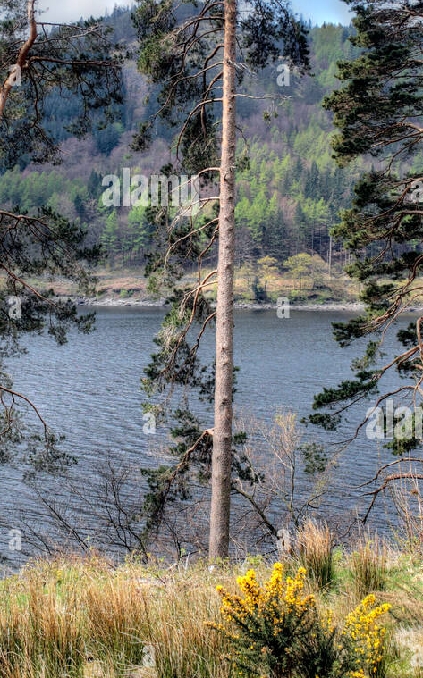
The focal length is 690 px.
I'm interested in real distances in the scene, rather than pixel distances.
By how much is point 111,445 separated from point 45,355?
22.3 m

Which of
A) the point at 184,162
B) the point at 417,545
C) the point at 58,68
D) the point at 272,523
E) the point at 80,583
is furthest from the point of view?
the point at 272,523

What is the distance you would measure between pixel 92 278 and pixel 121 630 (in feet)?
24.9

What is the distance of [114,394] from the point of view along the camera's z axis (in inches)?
1449

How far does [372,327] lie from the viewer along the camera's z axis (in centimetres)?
1463

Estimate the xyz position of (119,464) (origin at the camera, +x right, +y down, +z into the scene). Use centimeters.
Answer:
(-341, 450, 2607)

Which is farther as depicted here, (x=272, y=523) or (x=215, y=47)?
(x=272, y=523)

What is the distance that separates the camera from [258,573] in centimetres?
728

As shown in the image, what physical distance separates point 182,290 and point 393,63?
629 cm

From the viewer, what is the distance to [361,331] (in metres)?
14.9

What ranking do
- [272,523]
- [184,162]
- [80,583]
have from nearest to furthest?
[80,583] → [184,162] → [272,523]

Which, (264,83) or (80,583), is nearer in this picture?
(80,583)

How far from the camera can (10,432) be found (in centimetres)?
1230

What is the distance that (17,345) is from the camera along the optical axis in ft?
43.6

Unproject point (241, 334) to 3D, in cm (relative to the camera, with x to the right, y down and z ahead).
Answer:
(256, -54, 6239)

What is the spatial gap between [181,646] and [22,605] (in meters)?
1.43

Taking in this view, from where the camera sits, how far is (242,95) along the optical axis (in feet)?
34.9

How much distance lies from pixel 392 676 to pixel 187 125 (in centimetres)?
1004

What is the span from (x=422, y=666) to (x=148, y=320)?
69639 mm

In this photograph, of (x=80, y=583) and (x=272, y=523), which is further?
(x=272, y=523)

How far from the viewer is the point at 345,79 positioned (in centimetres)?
1460

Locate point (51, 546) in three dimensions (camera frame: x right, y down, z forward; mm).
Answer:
(-4076, 5166, 18131)

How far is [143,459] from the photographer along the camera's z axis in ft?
88.2
